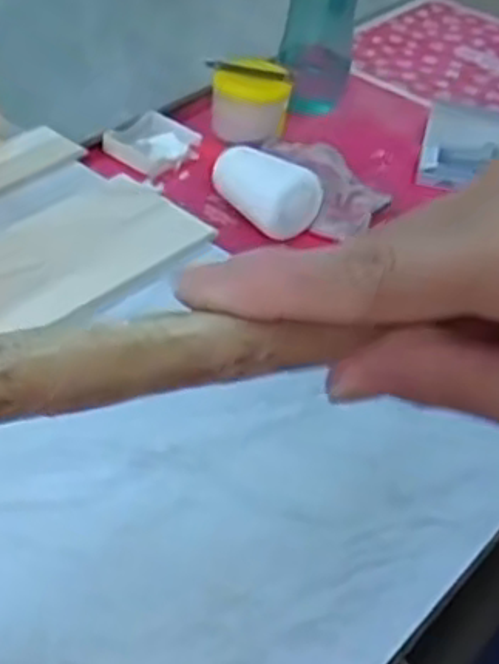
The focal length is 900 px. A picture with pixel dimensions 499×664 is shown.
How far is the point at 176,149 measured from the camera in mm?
911

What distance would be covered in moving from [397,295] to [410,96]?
35.32 inches

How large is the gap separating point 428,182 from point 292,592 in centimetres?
50.4

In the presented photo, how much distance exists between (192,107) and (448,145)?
0.271m

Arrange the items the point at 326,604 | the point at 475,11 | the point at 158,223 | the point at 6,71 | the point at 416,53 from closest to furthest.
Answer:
the point at 326,604 < the point at 158,223 < the point at 6,71 < the point at 416,53 < the point at 475,11

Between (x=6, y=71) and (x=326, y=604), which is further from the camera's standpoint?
(x=6, y=71)

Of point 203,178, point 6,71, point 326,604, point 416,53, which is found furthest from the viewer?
point 416,53

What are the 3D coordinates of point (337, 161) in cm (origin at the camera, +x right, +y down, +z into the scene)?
(8.2, -16.3, 86.5)

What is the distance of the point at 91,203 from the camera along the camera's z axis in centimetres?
77.6

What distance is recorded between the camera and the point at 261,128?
92.1cm

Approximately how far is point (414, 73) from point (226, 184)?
38.1 cm

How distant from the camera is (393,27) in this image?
3.915ft

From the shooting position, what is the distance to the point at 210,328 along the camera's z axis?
0.216 m

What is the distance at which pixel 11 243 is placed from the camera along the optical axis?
70.8 cm

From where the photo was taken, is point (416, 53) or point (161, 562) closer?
point (161, 562)

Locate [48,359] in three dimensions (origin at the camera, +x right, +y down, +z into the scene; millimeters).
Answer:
(-44, 6, 194)

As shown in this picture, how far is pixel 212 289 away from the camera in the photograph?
0.720 ft

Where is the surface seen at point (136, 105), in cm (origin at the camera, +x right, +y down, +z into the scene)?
(-12.6, -25.2, 99.2)

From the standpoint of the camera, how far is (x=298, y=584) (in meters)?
0.531

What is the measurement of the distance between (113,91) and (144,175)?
17.3 cm

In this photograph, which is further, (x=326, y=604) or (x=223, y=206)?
(x=223, y=206)

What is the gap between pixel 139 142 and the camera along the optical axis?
3.022 feet
